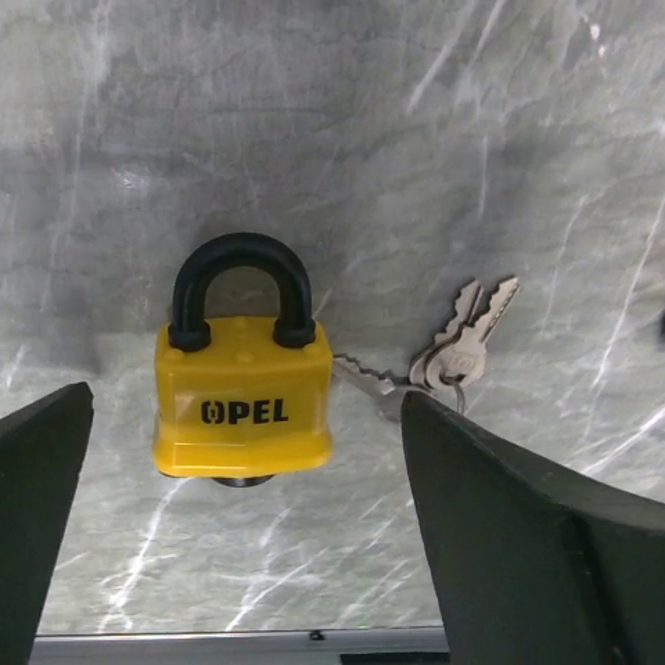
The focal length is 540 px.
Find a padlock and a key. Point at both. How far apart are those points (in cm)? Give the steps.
Padlock: pixel (244, 381), depth ≈ 13.1 cm
Key: pixel (459, 363), depth ≈ 16.4 cm
Offset in the image plane ≈ 6.4 cm
Depth offset = 16.4 - 13.1 = 3.3 cm
Straight-line distance = √(offset in the image plane² + depth offset²) = √(6.4² + 3.3²) = 7.2 cm
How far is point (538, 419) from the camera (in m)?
0.181
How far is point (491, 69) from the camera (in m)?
0.114
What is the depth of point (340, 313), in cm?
15.2
